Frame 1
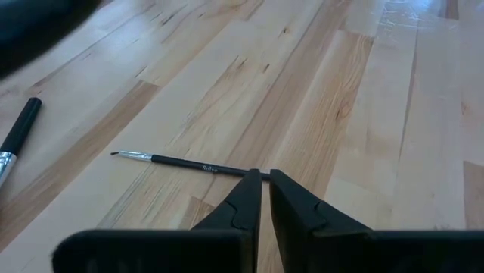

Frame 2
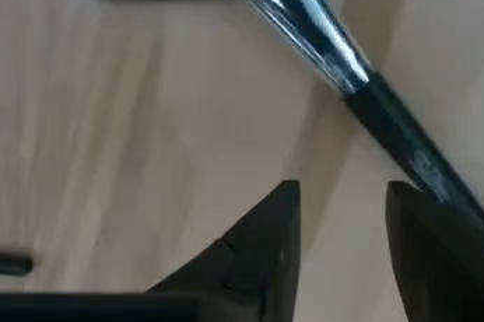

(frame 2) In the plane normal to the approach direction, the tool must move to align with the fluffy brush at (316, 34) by 0.01 m left and 0.04 m up.
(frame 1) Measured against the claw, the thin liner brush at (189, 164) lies left.
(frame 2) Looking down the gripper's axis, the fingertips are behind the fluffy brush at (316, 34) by 0.02 m.
